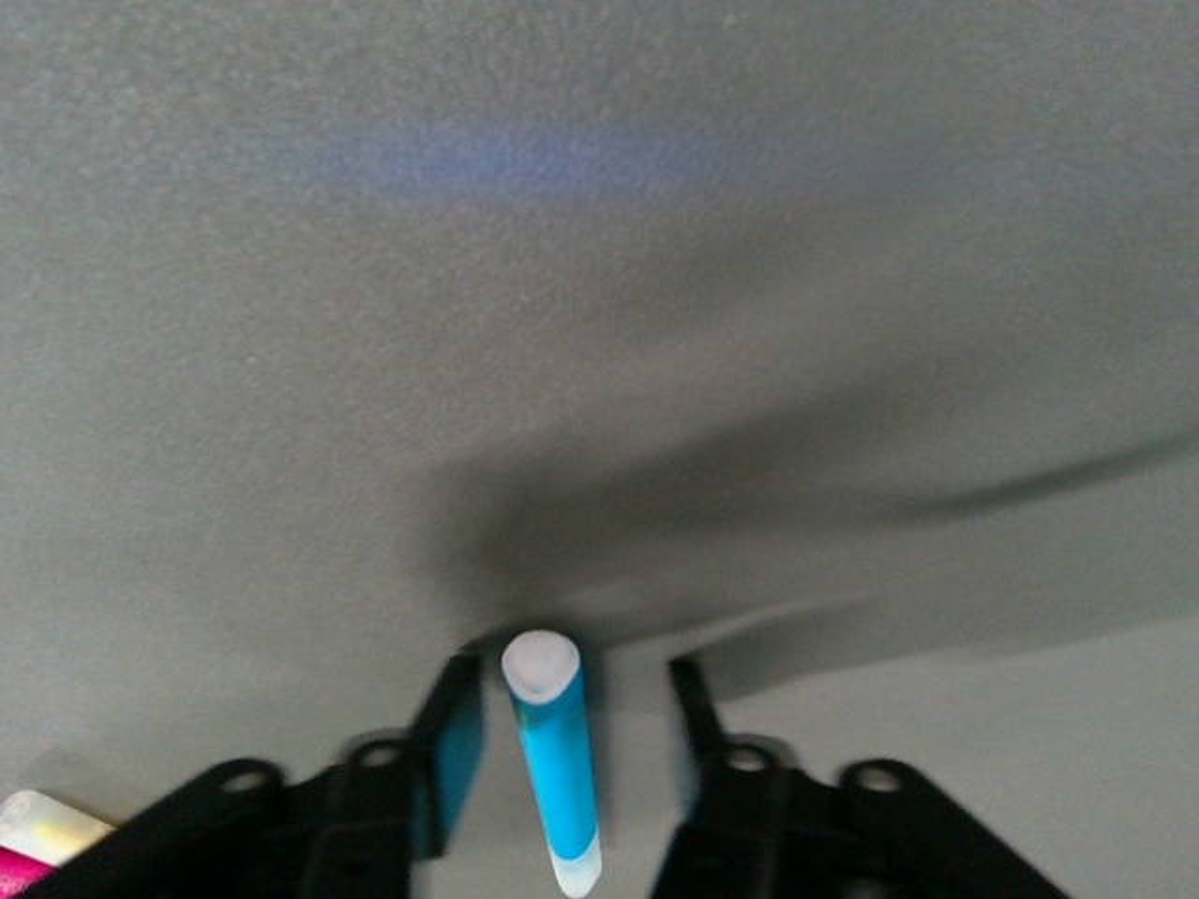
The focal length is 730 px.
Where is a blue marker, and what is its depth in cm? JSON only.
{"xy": [544, 669], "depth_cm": 12.4}
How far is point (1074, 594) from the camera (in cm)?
12.4
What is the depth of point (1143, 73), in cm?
6.9
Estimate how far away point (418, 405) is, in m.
0.101
